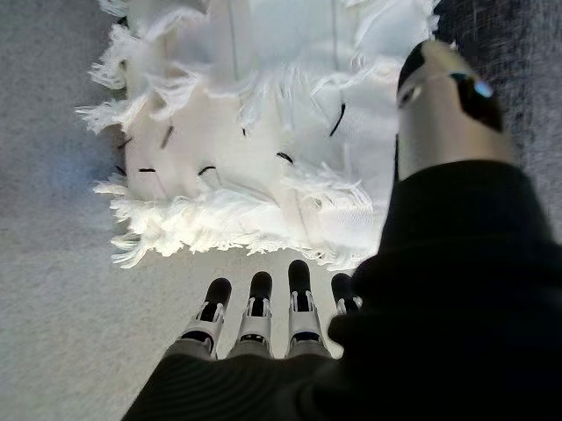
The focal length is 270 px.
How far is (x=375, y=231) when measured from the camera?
0.227m

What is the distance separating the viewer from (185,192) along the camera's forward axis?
275 mm

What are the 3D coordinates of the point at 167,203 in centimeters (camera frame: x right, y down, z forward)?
(-11.9, -1.2, 29.7)

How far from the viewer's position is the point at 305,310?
12.0 cm

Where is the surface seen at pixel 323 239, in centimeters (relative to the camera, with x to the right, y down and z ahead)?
(4.5, 2.4, 24.8)

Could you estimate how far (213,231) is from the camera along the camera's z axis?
304 millimetres

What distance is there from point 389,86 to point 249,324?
0.632ft

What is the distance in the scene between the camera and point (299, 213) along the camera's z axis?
9.30 inches

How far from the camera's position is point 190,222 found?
30.4cm

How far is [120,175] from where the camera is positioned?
1.135ft

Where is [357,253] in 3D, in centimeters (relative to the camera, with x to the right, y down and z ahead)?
(7.6, 3.7, 24.9)

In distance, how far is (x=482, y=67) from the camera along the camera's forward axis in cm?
22.9

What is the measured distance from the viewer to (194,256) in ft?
1.473
